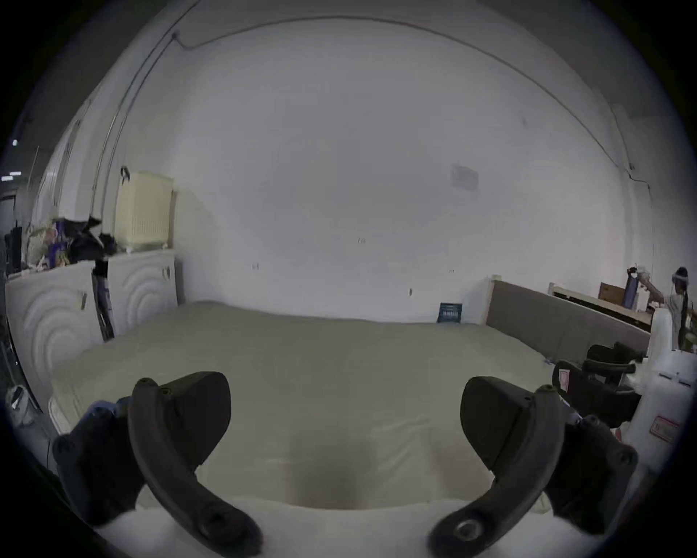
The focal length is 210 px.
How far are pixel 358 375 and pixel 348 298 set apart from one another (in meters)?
0.62

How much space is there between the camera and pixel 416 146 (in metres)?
1.10

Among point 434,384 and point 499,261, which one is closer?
point 434,384

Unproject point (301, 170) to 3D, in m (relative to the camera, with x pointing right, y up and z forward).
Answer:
(-0.292, 0.664, 1.119)

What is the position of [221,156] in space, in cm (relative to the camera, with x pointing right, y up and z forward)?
(-88.0, 85.2, 107.8)

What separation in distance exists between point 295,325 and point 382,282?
0.57m

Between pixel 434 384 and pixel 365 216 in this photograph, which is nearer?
pixel 434 384

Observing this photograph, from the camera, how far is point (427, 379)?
631 millimetres

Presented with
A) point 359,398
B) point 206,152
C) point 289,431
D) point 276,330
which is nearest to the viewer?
point 289,431

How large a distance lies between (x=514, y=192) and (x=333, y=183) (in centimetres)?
135.7

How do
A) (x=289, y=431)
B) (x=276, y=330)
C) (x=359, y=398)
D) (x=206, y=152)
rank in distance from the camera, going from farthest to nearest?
(x=206, y=152)
(x=276, y=330)
(x=359, y=398)
(x=289, y=431)

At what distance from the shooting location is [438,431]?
0.40 meters

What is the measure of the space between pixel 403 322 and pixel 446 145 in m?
1.23

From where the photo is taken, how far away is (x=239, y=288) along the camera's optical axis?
122.1cm

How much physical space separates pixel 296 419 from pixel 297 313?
850 mm

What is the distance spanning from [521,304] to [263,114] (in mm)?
2002

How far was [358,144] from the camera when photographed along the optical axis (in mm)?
1096

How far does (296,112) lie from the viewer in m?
1.04

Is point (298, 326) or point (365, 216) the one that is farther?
point (365, 216)

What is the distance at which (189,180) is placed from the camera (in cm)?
109.6

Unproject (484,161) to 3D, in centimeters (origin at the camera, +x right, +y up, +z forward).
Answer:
(97.7, 85.1, 111.2)

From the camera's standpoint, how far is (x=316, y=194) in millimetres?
1147

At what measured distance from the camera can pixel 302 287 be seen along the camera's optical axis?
1226mm
